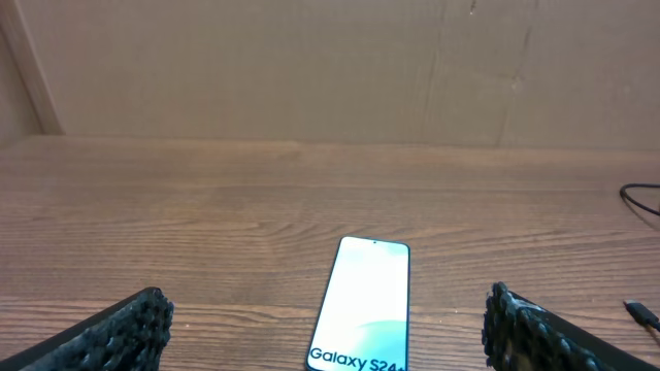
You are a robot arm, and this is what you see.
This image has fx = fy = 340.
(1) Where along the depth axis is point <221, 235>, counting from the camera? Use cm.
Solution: 38.2
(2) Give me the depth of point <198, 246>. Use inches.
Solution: 14.4
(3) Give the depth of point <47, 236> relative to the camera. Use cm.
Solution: 37.5
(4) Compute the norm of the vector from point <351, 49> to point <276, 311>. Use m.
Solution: 0.426
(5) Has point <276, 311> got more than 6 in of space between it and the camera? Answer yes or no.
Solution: yes
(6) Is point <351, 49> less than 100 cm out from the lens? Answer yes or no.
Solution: yes
